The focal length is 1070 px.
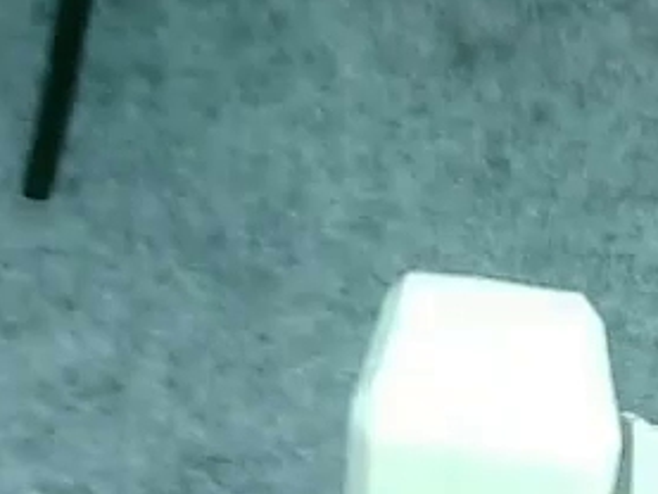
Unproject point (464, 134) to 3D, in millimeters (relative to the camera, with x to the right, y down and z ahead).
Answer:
(25, -21, 201)

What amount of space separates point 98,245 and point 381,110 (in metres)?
0.057

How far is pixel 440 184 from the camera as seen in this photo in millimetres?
202

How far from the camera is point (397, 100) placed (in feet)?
0.661

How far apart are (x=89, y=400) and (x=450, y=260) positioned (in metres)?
0.073

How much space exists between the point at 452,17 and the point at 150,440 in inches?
3.83

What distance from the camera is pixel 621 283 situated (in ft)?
0.668

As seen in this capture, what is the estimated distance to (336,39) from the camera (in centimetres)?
20.1

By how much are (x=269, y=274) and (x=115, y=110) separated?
0.129ft

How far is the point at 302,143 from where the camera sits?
203 mm

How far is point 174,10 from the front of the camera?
20.2 cm

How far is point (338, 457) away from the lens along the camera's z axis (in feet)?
0.685

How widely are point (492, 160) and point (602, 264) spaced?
0.029m

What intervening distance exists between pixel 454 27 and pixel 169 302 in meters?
0.073

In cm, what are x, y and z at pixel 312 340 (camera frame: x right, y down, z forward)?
(-0.3, 1.8, 20.6)

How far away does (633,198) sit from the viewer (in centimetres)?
20.1

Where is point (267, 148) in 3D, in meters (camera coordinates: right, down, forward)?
(-0.011, -0.018, 0.203)

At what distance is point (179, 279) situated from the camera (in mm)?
206
